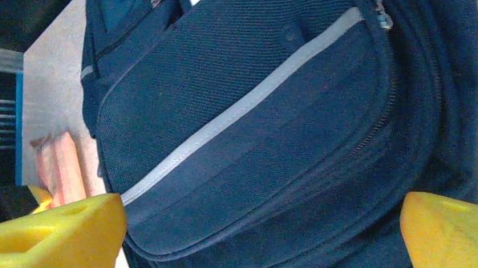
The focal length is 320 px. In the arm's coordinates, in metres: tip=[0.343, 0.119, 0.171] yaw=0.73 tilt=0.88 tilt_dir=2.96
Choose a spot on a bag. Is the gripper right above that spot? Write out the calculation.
Bag: pixel (293, 86)
Spot straight below the gripper: (360, 187)
Offset right in the image ≈ -0.025 m
Offset up in the image ≈ 0.052 m
Image right, in the arm's axes = (cos(yaw), sin(yaw)) = (cos(0.73), sin(0.73)) = (0.745, 0.667)
Image up, in the arm's axes = (-sin(yaw), cos(yaw)) = (-0.667, 0.745)
Move = offset right * image right + offset up * image up = -0.025 * (0.745, 0.667) + 0.052 * (-0.667, 0.745) = (-0.053, 0.022) m
Target = tip + move = (0.343, 0.119) + (-0.053, 0.022) = (0.290, 0.141) m
Distance to move = sqrt((-0.053)^2 + 0.022^2) = 0.057 m
Lined up (within 0.02 m)? 0.057 >= 0.02, so no
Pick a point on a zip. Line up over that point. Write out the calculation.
Zip: pixel (155, 0)
Spot straight below the gripper: (360, 187)
Offset right in the image ≈ -0.179 m
Offset up in the image ≈ 0.159 m
Image right, in the arm's axes = (cos(yaw), sin(yaw)) = (cos(0.73), sin(0.73)) = (0.745, 0.667)
Image up, in the arm's axes = (-sin(yaw), cos(yaw)) = (-0.667, 0.745)
Move = offset right * image right + offset up * image up = -0.179 * (0.745, 0.667) + 0.159 * (-0.667, 0.745) = (-0.239, -0.001) m
Target = tip + move = (0.343, 0.119) + (-0.239, -0.001) = (0.104, 0.118) m
Distance to move = sqrt((-0.239)^2 + (-0.001)^2) = 0.239 m
Lined up before moving (within 0.02 m)? 0.239 >= 0.02, so no
